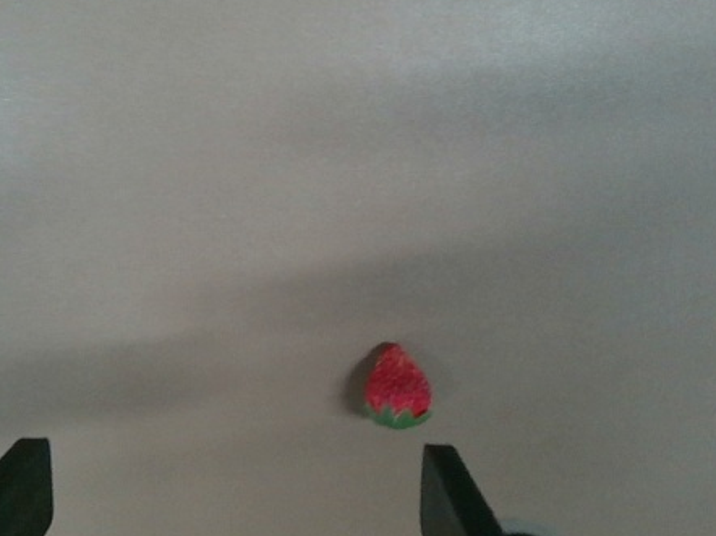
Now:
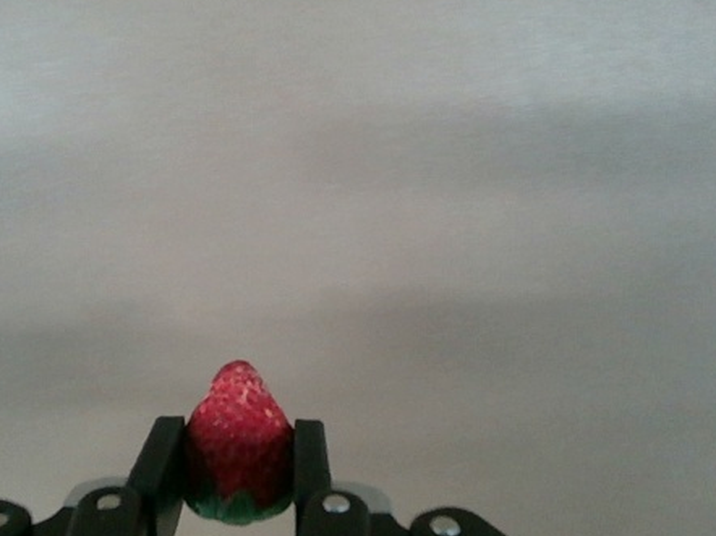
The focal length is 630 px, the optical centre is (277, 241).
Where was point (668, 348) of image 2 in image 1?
[548, 329]
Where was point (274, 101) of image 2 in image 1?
[153, 147]
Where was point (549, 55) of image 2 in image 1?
[403, 78]
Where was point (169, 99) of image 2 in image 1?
[53, 157]
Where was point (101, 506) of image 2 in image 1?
on the gripper
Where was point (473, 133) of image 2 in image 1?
[343, 156]
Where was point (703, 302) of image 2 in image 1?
[573, 283]
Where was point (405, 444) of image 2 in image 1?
[321, 447]
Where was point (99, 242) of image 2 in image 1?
[5, 297]
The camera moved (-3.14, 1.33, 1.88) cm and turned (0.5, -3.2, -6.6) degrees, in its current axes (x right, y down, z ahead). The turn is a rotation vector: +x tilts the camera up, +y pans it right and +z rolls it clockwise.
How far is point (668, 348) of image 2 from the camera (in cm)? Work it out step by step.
In image 1: (548, 329)
Lens distortion: small
Without the rotation = (548, 329) rotated by (-0.5, 3.2, 6.6) degrees = (578, 370)
Parallax in x = 578 - 668 = -90 px
Pixels from centre = 578 - 277 = 301 px
Depth = (focal length * move right - pixels from centre * move ahead) / parallax = (630 * (-3.14) - 301 * 1.88) / (-90) = (-1978.2 - 565.88) / (-90) = -2544.08 / (-90) = 28.3 cm
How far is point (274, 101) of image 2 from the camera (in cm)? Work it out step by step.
In image 1: (153, 147)
Lens distortion: small
Without the rotation = (153, 147) rotated by (-0.5, 3.2, 6.6) degrees = (200, 142)
Parallax in x = 200 - 274 = -74 px
Pixels from centre = 200 - 277 = -77 px
Depth = (focal length * move right - pixels from centre * move ahead) / parallax = (630 * (-3.14) - (-77) * 1.88) / (-74) = (-1978.2 - (-144.76)) / (-74) = -1833.44 / (-74) = 24.8 cm
